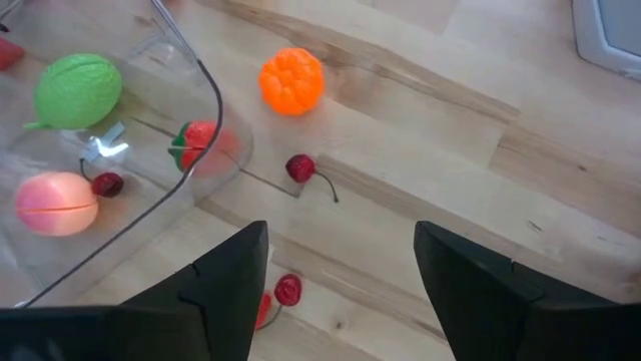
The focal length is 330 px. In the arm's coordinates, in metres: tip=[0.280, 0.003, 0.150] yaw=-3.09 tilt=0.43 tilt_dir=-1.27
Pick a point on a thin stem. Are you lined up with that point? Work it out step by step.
Thin stem: at (322, 174)
Spot straight below the gripper: (356, 214)
Offset right in the image ≈ -0.028 m
Offset up in the image ≈ 0.033 m
Image right, in the arm's axes = (cos(yaw), sin(yaw)) = (cos(-3.09), sin(-3.09)) = (-0.999, -0.052)
Image up, in the arm's axes = (-sin(yaw), cos(yaw)) = (0.052, -0.999)
Move = offset right × image right + offset up × image up = -0.028 × (-0.999, -0.052) + 0.033 × (0.052, -0.999) = (0.030, -0.032) m
New position = tip + move = (0.280, 0.003) + (0.030, -0.032) = (0.310, -0.029) m
Distance to move = √(0.030² + (-0.032)²) = 0.044 m
Lined up (within 0.02 m)? 0.044 ≥ 0.02, so no
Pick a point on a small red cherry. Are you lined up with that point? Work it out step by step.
Small red cherry: at (301, 165)
Spot straight below the gripper: (356, 214)
Offset right in the image ≈ -0.042 m
Offset up in the image ≈ 0.038 m
Image right, in the arm's axes = (cos(yaw), sin(yaw)) = (cos(-3.09), sin(-3.09)) = (-0.999, -0.052)
Image up, in the arm's axes = (-sin(yaw), cos(yaw)) = (0.052, -0.999)
Move = offset right × image right + offset up × image up = -0.042 × (-0.999, -0.052) + 0.038 × (0.052, -0.999) = (0.044, -0.036) m
New position = tip + move = (0.280, 0.003) + (0.044, -0.036) = (0.324, -0.033) m
Distance to move = √(0.044² + (-0.036)²) = 0.057 m
Lined up (within 0.02 m)? 0.057 ≥ 0.02, so no
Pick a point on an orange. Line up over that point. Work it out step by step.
Orange: at (290, 79)
Spot straight below the gripper: (356, 214)
Offset right in the image ≈ -0.047 m
Offset up in the image ≈ 0.102 m
Image right, in the arm's axes = (cos(yaw), sin(yaw)) = (cos(-3.09), sin(-3.09)) = (-0.999, -0.052)
Image up, in the arm's axes = (-sin(yaw), cos(yaw)) = (0.052, -0.999)
Move = offset right × image right + offset up × image up = -0.047 × (-0.999, -0.052) + 0.102 × (0.052, -0.999) = (0.052, -0.099) m
New position = tip + move = (0.280, 0.003) + (0.052, -0.099) = (0.332, -0.096) m
Distance to move = √(0.052² + (-0.099)²) = 0.112 m
Already lined up (within 0.02 m)? 0.112 ≥ 0.02, so no
